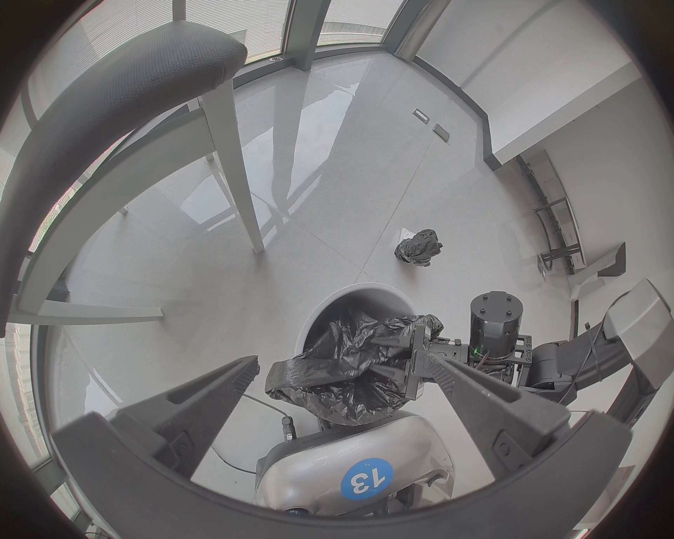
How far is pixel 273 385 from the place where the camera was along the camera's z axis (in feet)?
0.698

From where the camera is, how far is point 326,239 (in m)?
0.528

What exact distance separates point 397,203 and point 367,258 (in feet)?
0.863

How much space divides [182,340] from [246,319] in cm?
18.8

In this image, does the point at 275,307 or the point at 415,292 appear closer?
the point at 275,307

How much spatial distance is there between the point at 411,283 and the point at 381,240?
7.09 inches

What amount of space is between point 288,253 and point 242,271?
5.15 inches

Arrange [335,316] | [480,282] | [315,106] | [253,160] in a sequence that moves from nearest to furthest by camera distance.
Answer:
[335,316]
[253,160]
[315,106]
[480,282]

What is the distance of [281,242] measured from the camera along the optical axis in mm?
487

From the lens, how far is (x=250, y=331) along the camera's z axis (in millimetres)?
422

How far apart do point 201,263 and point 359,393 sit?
1.556 feet

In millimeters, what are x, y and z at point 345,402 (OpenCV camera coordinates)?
(14, 200, 238)

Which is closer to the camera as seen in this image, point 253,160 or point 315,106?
point 253,160

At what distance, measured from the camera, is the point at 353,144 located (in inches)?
24.85

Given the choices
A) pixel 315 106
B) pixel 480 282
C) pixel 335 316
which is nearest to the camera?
pixel 335 316

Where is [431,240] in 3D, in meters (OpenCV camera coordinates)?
(0.241, -0.077, 0.424)

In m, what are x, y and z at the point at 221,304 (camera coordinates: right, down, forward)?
(-0.293, 0.085, 0.411)

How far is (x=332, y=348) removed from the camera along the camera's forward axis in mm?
272

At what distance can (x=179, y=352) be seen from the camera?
352 mm

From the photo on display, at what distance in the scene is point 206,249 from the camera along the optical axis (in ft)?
1.378

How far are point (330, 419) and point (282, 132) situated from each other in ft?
2.689

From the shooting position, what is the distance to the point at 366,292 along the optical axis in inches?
10.92

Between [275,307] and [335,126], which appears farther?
[335,126]
